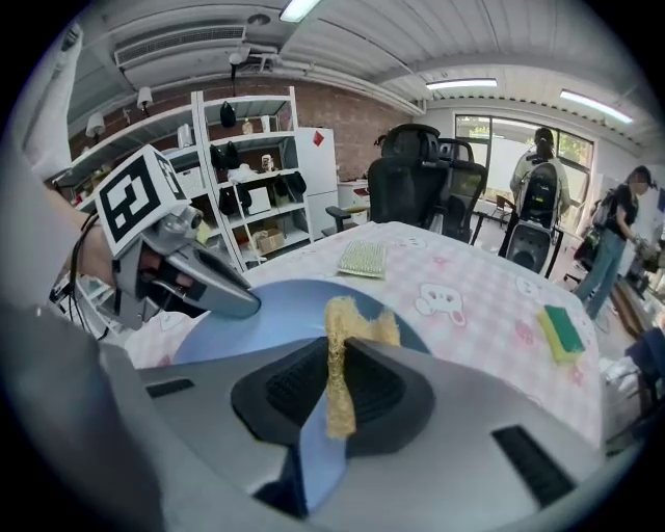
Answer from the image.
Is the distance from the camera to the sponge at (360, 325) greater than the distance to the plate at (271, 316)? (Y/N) N
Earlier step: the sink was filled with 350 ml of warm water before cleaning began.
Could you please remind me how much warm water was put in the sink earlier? The sink was filled with 350 ml of warm water.
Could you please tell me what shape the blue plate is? The blue plate is round.
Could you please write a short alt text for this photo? A gripper holds a yellowish, cloth-like item over a table in a busy workshop, with shelves, office chairs and people in the background.
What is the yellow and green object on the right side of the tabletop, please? It is a sponge with a green scouring side.
